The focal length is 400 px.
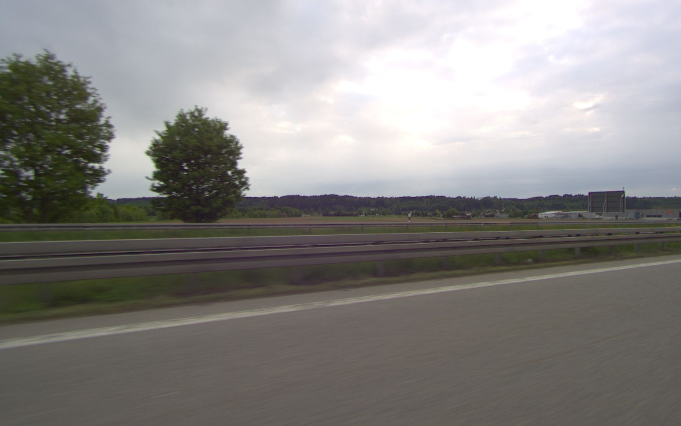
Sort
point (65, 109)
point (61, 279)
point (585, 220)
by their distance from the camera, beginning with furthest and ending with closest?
point (585, 220)
point (65, 109)
point (61, 279)

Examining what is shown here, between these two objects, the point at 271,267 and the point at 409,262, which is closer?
the point at 271,267

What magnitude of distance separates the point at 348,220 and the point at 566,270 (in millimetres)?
18410

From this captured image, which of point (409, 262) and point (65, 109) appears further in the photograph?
point (65, 109)

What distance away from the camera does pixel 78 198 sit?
76.8ft

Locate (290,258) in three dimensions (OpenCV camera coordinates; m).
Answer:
(-0.92, 0.79, 7.23)

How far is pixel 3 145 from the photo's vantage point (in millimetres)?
22859

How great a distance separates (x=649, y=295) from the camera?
23.8 ft

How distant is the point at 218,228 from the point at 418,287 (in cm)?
1738

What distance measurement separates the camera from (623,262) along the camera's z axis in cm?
1167

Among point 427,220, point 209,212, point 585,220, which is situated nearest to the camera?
point 209,212

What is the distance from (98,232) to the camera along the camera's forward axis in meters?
19.4

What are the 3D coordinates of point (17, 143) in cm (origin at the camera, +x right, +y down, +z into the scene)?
(-1859, -383, 2240)

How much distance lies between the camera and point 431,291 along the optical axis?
700cm

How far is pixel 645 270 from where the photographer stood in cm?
1012

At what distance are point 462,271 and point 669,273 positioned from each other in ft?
17.5

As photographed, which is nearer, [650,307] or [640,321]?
[640,321]

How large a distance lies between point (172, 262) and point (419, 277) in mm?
4844

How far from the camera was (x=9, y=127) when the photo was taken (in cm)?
2048

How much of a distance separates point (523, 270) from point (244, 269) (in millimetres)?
6538

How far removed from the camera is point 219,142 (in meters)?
25.1

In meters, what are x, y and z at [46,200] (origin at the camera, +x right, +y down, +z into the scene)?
(-17.26, -0.68, 22.89)

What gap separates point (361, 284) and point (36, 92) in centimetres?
2205
